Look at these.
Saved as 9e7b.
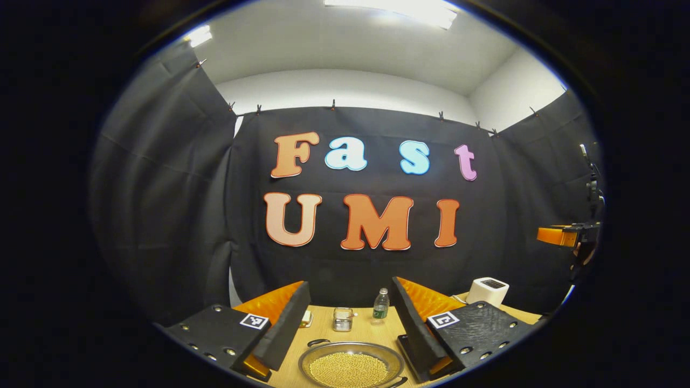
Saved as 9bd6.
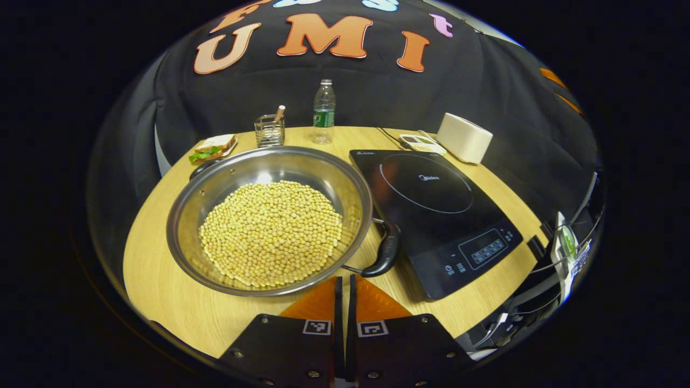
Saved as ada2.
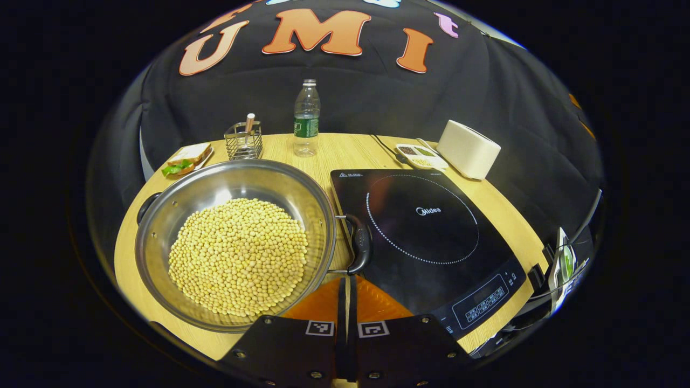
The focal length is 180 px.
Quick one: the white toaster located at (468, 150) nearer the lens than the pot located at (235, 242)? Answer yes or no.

no

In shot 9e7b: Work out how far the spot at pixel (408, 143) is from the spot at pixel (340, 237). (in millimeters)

About 673 millimeters apart.

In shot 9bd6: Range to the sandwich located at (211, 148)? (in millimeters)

I'd say 355 millimeters.

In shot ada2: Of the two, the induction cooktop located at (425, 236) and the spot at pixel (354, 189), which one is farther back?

I'd go with the spot at pixel (354, 189).

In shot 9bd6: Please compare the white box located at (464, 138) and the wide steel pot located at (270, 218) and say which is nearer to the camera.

the wide steel pot

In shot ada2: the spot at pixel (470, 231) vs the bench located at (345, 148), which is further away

It's the bench located at (345, 148).

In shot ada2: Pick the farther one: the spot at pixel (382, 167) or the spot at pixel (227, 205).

The spot at pixel (382, 167) lies farther out.

